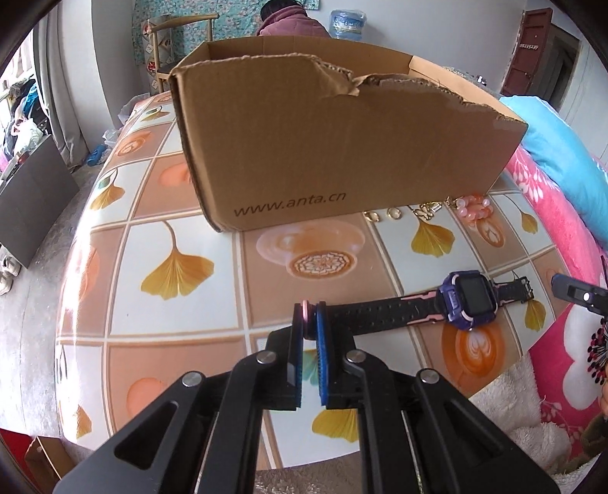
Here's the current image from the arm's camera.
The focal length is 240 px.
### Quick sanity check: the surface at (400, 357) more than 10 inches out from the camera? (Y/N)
N

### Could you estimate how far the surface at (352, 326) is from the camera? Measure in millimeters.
125

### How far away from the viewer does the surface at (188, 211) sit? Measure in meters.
0.172

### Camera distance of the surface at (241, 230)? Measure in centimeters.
16.0

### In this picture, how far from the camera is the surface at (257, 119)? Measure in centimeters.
9.7

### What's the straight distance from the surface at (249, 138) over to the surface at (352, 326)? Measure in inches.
4.4

